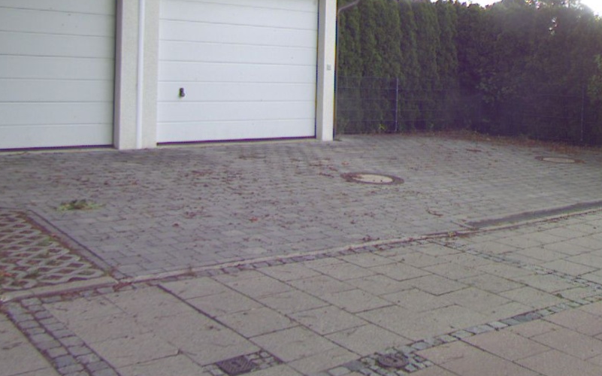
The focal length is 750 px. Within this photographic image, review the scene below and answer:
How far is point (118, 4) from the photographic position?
9.83 metres

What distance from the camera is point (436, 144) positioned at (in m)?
12.3

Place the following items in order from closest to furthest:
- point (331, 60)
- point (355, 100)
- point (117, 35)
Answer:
point (117, 35)
point (331, 60)
point (355, 100)

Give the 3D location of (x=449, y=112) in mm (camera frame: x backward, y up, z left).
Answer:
(-15562, 1526, -3140)

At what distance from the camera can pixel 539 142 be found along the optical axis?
13.4 metres

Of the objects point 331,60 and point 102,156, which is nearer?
point 102,156

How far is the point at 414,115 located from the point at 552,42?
3032mm

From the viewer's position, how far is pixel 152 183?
25.5 ft

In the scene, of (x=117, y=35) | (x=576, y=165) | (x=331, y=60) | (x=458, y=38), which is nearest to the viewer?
(x=117, y=35)

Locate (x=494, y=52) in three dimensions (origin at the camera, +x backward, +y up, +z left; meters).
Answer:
(-15.24, 2.72, -4.08)

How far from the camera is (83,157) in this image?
9.09 metres

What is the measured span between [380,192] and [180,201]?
2235 millimetres

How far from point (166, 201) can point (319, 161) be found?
3.15 m

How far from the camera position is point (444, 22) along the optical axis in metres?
15.5

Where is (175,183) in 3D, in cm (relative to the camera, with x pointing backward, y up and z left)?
(-791, 6, 129)

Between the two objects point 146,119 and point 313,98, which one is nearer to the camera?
point 146,119

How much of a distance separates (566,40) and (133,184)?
9655 mm

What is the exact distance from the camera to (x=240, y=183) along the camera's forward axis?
8024 mm

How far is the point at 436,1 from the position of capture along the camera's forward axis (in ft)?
51.2

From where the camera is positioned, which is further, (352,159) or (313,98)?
(313,98)

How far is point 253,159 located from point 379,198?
244 centimetres

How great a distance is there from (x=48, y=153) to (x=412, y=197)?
177 inches

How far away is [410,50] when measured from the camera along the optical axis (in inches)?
583
